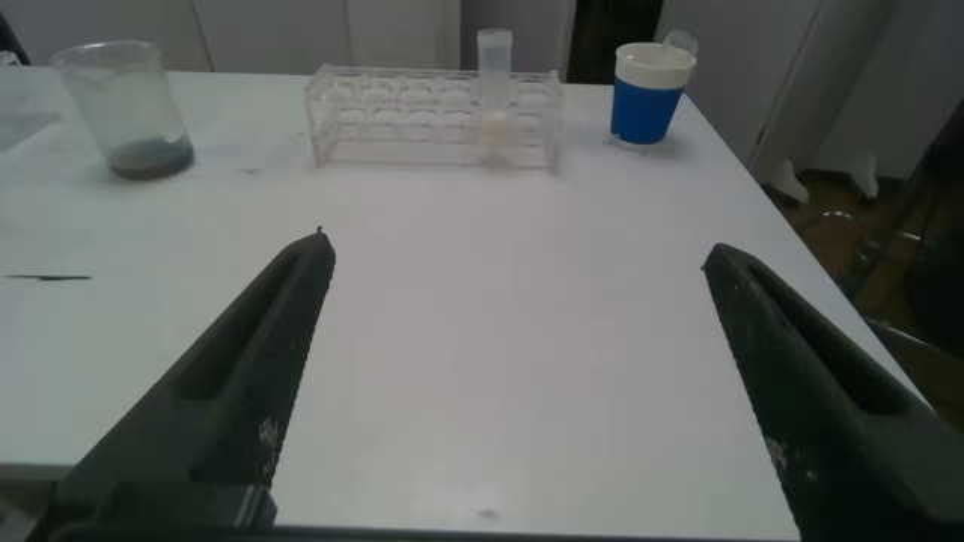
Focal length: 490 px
The depth of the cup @ (112, 73) is 15.3 in.
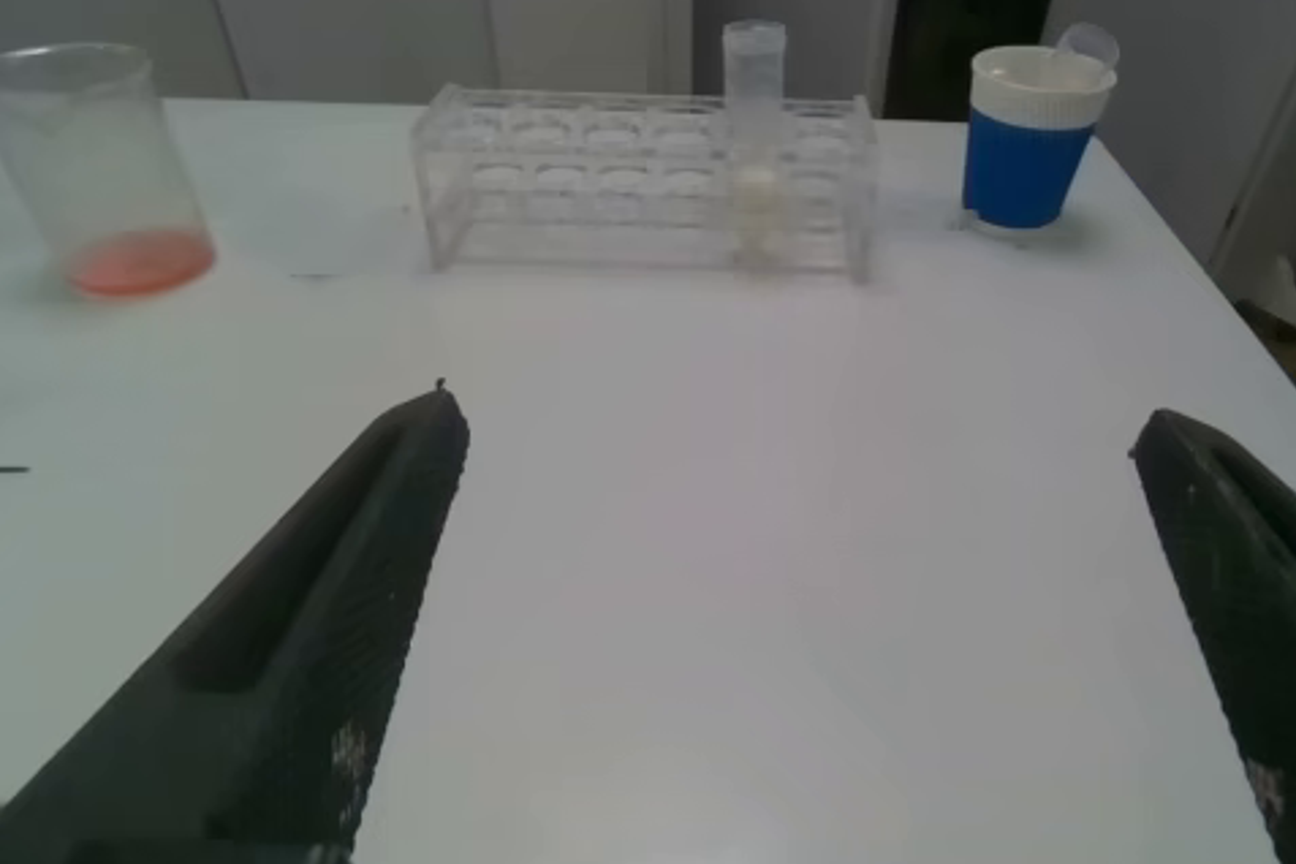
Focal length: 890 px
The depth of the cup @ (1039, 91) is 18.2 in.
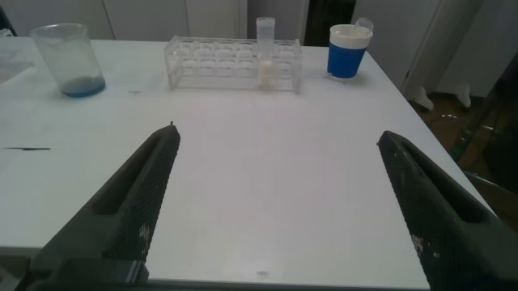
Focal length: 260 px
The depth of the cup @ (61, 40) is 15.5 in.
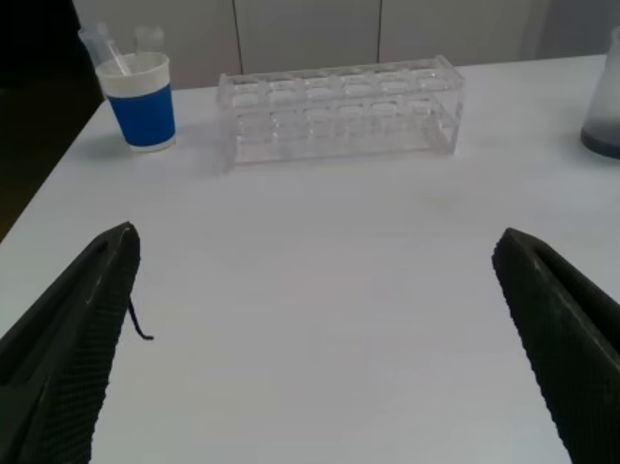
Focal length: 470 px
The depth of the blue-banded paper cup @ (139, 92) is 19.2 in.
